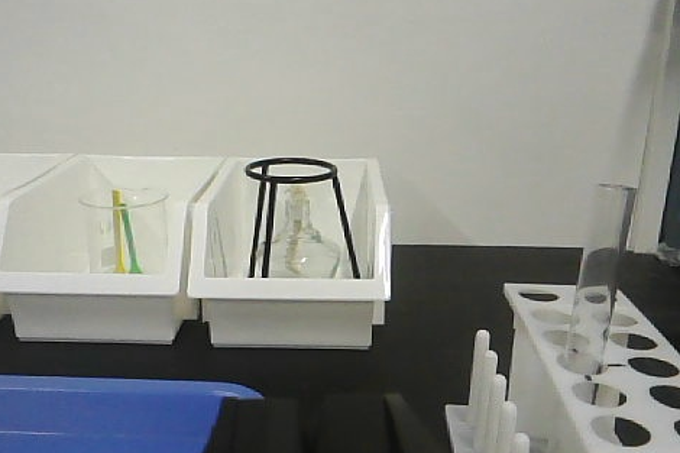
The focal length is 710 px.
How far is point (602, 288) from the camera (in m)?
0.340
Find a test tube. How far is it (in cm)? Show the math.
Position in the image: (614, 204)
Opposite edges: (581, 372), (615, 184)
Size in pixels = √((615 - 581)² + (372 - 184)²) = 191 px
True size ≈ 9.1 cm
Depth = focal length × true size / size in pixels = 710 × 9.1 / 191 = 33.8 cm
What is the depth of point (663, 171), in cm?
77.2
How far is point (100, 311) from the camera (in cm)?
57.1
